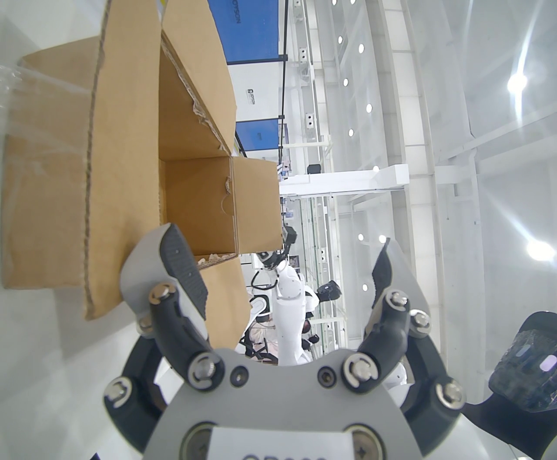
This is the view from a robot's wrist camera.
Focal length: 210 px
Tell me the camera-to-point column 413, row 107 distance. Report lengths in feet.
approximately 14.8 ft
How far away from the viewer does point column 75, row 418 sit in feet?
approximately 0.7 ft
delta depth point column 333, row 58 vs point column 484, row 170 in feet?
approximately 8.9 ft
